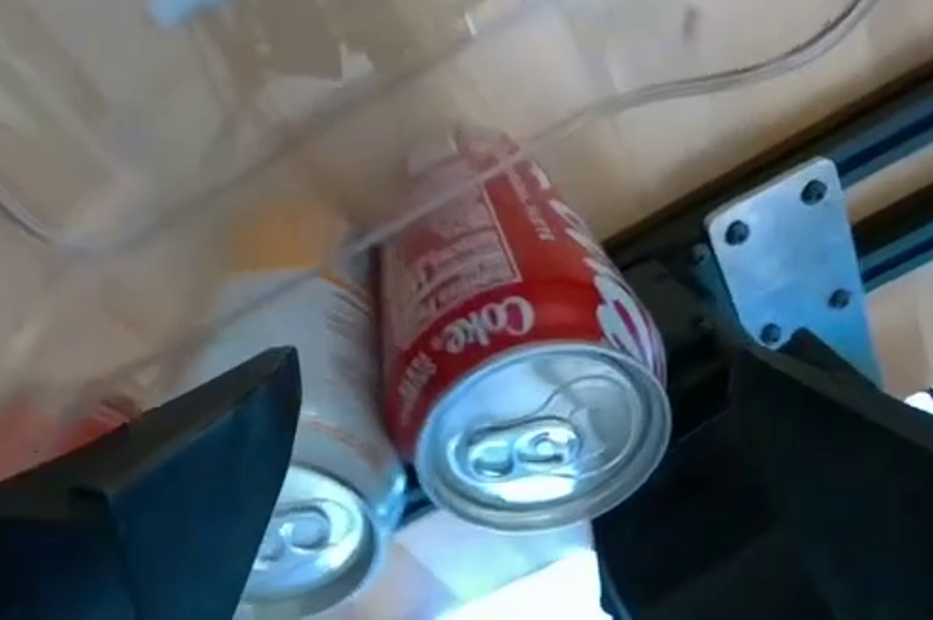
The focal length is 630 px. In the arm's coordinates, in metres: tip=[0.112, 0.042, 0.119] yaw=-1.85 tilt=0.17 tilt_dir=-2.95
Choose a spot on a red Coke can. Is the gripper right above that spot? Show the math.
Red Coke can: at (511, 383)
Where the gripper would land: (520, 336)
Gap right in the image ≈ -0.002 m
Gap up in the image ≈ -0.010 m
Image right, in the arm's axes = (cos(yaw), sin(yaw)) = (cos(-1.85), sin(-1.85)) = (-0.276, -0.961)
Image up, in the arm's axes = (-sin(yaw), cos(yaw)) = (0.961, -0.276)
Move = gap right × image right + gap up × image up = -0.002 × (-0.276, -0.961) + (-0.010) × (0.961, -0.276) = (-0.009, 0.005) m
Goal = tip + move = (0.112, 0.042) + (-0.009, 0.005) = (0.103, 0.047) m
Length of the move = √((-0.009)² + 0.005²) = 0.010 m
Lined up (within 0.02 m)? 0.010 < 0.02, so yes
